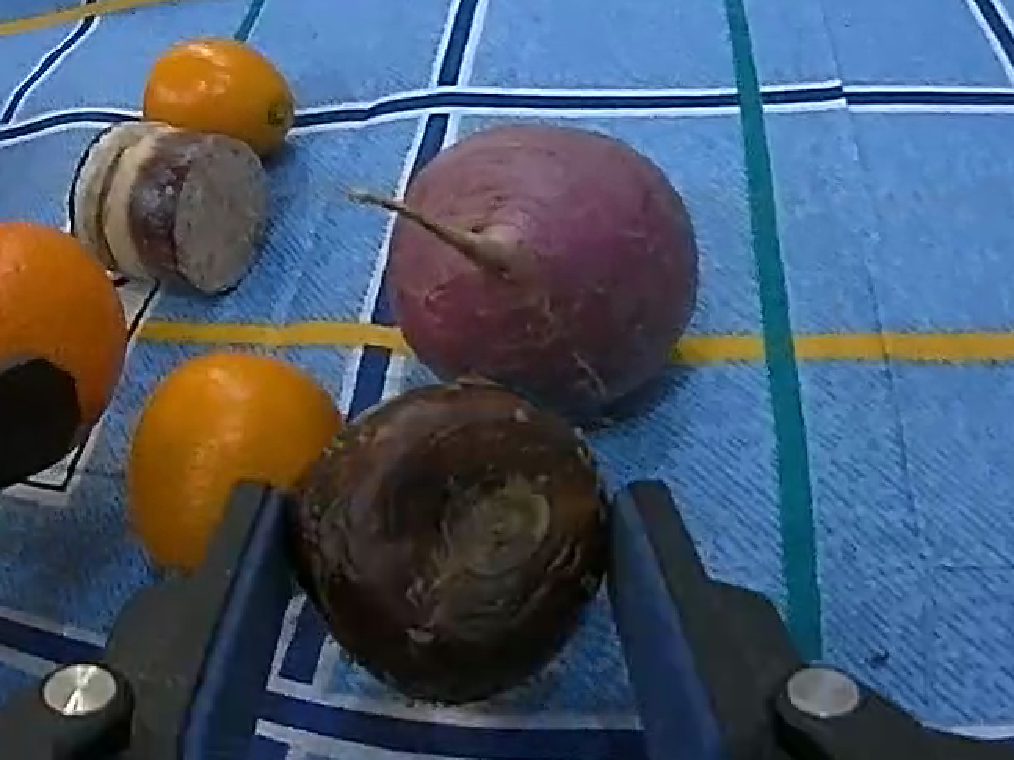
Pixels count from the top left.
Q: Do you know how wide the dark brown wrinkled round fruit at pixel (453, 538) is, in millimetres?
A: 37 millimetres
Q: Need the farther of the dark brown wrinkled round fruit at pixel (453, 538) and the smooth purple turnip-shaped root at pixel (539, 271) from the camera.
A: The smooth purple turnip-shaped root
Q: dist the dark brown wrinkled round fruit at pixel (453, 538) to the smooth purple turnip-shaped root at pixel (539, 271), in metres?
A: 0.046 metres
